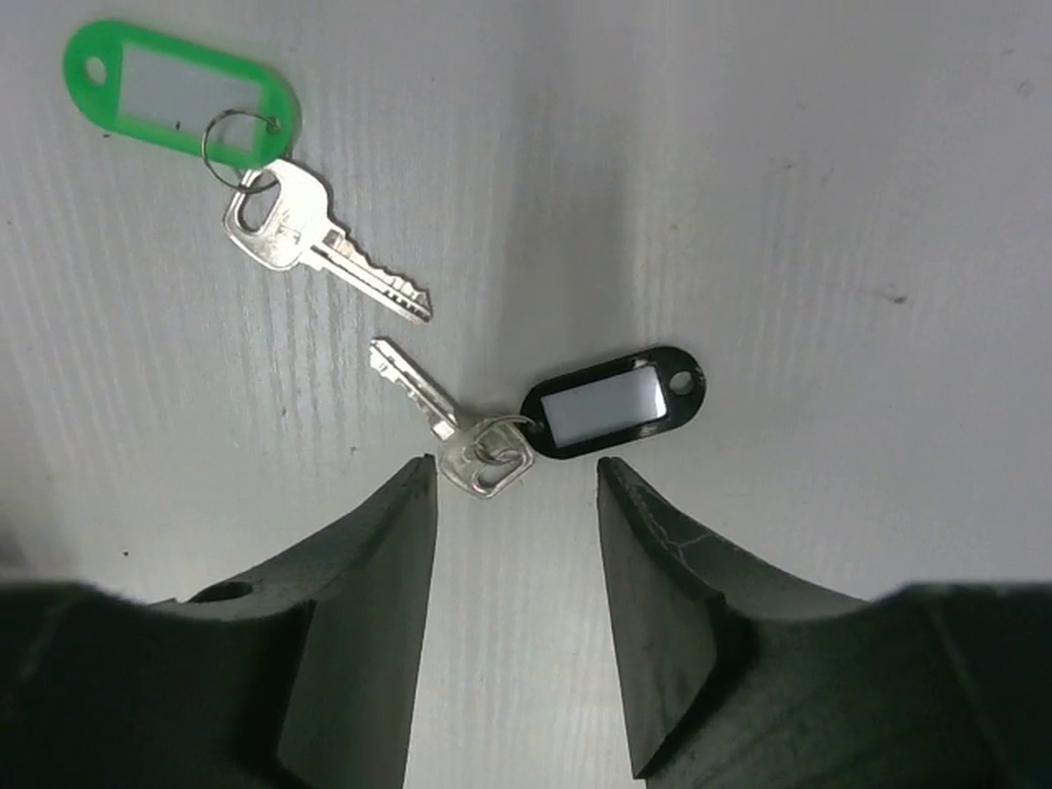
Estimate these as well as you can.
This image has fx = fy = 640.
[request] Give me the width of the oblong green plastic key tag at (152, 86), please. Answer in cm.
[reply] around 2.2 centimeters
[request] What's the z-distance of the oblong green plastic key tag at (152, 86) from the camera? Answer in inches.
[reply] around 5.4 inches
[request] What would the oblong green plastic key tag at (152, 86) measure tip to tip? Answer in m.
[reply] around 0.050 meters
